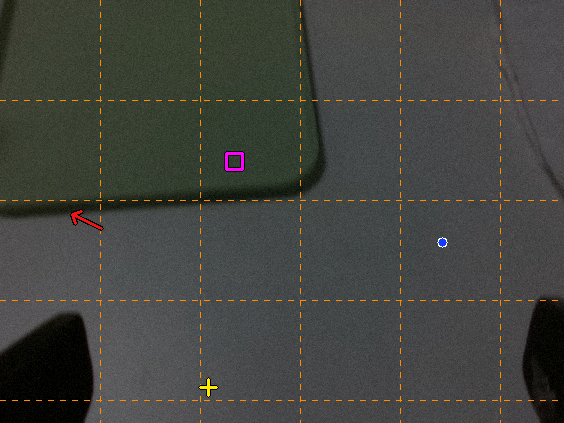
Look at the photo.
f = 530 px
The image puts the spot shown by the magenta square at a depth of 0.404 m.
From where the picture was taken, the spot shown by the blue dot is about 0.382 m away.
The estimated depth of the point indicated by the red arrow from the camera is 0.387 m.
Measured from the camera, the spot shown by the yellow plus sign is 0.334 m away.
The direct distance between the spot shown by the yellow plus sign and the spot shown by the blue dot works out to 0.188 m.
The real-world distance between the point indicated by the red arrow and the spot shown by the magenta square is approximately 0.122 m.
